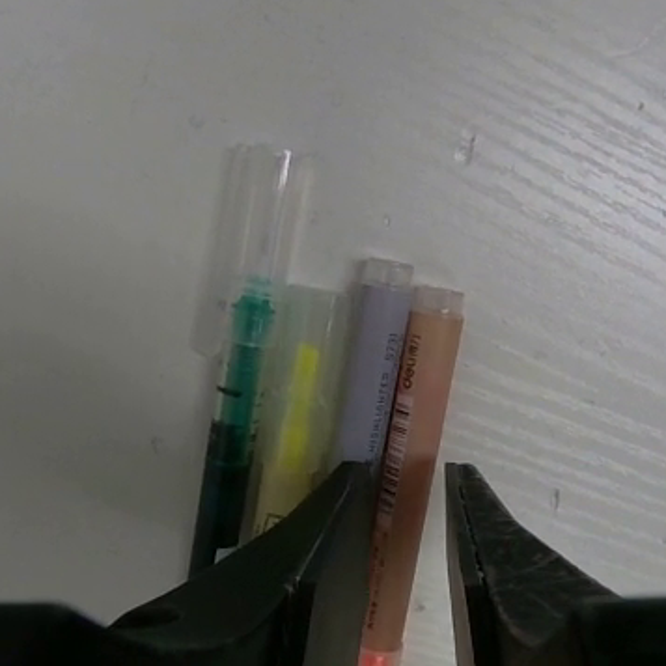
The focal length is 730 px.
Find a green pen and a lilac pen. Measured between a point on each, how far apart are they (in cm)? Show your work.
Green pen: at (228, 444), depth ≈ 15.2 cm
Lilac pen: at (370, 377), depth ≈ 15.5 cm
Offset across the image ≈ 3.3 cm
Depth offset = 15.5 - 15.2 = 0.3 cm
Distance = sqrt(offset across the image^2 + depth offset^2) = sqrt(3.3^2 + 0.3^2) = 3.3 cm
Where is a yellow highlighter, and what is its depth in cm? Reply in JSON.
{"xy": [290, 415], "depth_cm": 15.3}
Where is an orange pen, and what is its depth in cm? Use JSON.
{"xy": [420, 388], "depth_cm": 15.6}
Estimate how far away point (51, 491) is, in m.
0.157
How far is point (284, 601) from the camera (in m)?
0.079
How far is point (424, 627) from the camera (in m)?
0.172
